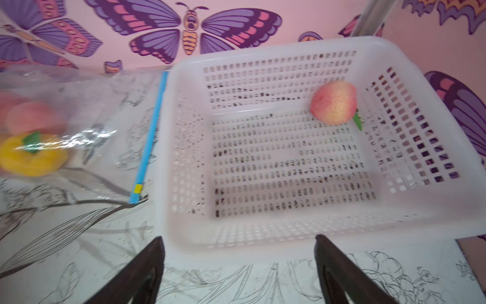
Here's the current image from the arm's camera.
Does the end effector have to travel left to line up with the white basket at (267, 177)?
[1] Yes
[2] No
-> [2] No
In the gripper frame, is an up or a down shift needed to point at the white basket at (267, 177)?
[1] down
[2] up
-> [1] down
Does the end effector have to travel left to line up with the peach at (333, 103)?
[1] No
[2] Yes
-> [1] No
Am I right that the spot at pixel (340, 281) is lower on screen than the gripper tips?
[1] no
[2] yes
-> [2] yes
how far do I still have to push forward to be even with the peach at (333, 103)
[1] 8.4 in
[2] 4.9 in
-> [1] 8.4 in
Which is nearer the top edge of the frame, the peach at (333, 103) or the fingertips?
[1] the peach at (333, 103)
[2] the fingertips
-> [1] the peach at (333, 103)
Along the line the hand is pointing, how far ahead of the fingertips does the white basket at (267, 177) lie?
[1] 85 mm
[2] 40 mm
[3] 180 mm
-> [3] 180 mm
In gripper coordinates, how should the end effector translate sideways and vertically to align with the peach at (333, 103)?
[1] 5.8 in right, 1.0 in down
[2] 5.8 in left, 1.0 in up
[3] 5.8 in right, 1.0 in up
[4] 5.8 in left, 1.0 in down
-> [3] 5.8 in right, 1.0 in up
